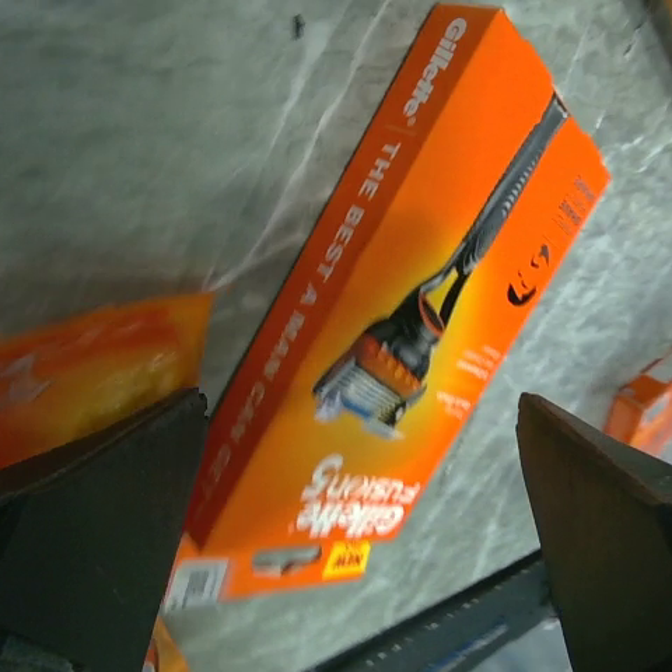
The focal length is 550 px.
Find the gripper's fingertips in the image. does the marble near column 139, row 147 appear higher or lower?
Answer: higher
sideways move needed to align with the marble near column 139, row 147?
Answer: 5.0 cm to the left
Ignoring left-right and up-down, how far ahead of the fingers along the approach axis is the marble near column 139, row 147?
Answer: 3.0 cm
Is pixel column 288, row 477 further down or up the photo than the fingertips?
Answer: down
